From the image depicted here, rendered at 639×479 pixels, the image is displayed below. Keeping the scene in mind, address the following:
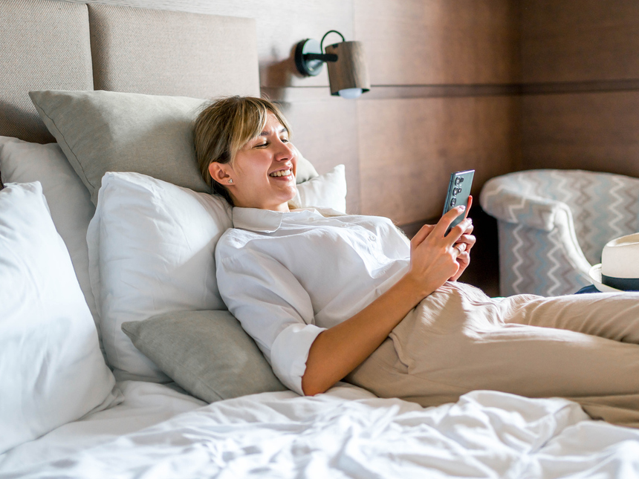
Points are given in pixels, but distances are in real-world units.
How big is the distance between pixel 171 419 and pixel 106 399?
22 cm

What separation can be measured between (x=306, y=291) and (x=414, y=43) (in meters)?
1.74

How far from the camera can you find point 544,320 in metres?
1.37

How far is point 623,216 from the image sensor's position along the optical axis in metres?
3.07

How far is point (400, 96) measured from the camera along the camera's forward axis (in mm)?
2906

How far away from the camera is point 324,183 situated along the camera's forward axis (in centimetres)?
202

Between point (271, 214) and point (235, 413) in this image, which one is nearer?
point (235, 413)

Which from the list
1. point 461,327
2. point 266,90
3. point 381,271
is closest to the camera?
point 461,327

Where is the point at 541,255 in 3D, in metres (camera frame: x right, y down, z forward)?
(0.89, 0.06, 2.82)

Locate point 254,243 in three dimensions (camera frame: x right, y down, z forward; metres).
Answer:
(-0.14, 0.01, 1.51)

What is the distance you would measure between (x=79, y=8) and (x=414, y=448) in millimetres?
1312

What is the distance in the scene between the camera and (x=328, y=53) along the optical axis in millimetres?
2402

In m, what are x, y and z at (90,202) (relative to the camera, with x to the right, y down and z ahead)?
(-0.52, -0.08, 1.65)

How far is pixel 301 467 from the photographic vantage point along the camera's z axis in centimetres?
99

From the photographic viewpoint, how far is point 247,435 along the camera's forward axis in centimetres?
112

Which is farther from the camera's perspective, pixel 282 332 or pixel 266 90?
pixel 266 90

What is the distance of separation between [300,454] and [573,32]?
9.96 feet

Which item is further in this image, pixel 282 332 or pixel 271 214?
pixel 271 214

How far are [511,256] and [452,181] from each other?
1541mm

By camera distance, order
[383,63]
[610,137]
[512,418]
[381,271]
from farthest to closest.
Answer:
[610,137]
[383,63]
[381,271]
[512,418]

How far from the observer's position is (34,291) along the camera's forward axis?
4.07 feet

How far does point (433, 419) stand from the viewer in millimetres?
1114

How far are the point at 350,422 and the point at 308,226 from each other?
1.91 ft
